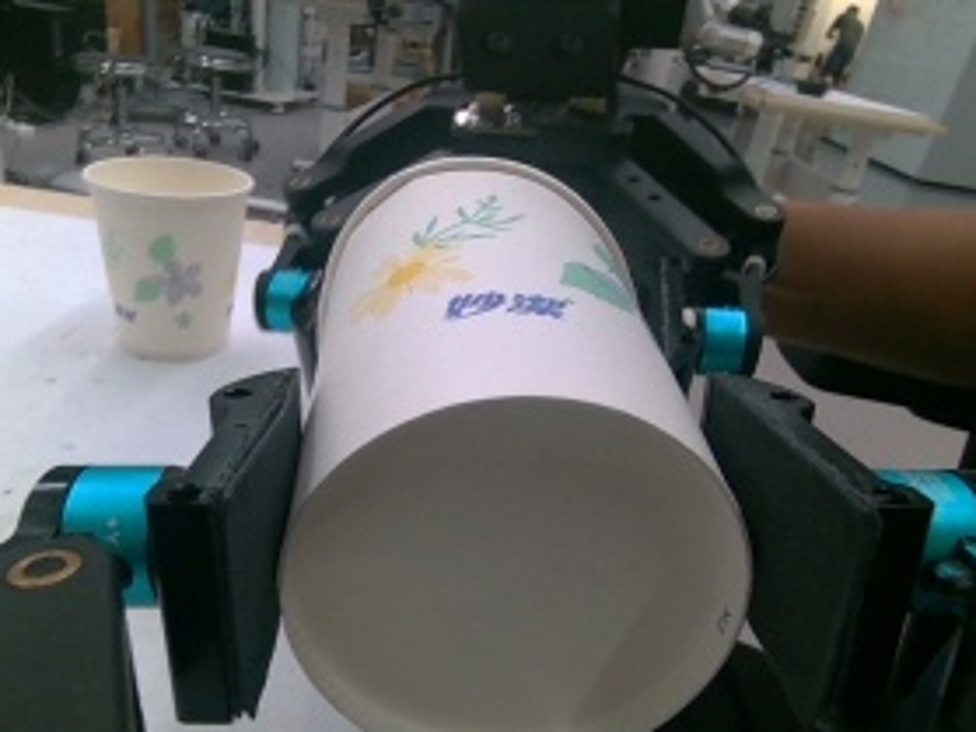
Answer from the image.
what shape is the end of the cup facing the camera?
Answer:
It's round.
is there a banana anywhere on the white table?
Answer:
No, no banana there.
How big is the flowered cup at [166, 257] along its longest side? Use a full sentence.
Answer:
The real-world length of the flowered cup at [166, 257] comes to approximately 10.1 cm.
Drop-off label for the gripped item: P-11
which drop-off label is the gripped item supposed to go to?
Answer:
It goes to P-11.
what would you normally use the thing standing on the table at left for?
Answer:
Holding drinks.
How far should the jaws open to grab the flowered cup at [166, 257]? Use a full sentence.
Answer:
The span of the flowered cup at [166, 257] from edge to edge is 5.9 cm.
